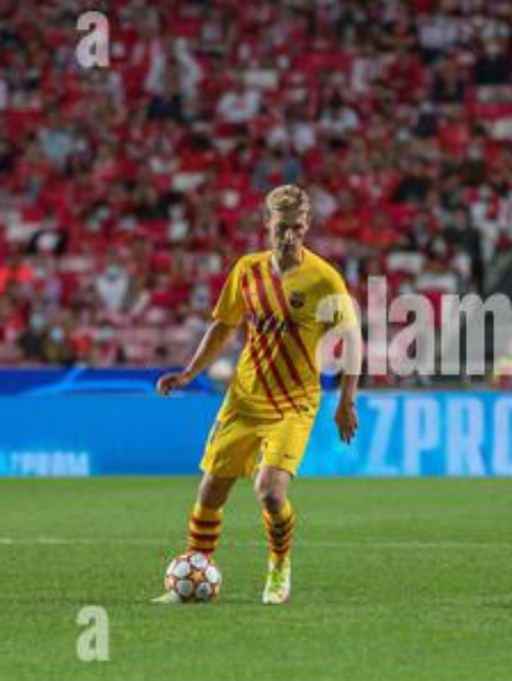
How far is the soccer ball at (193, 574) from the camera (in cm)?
1341.4
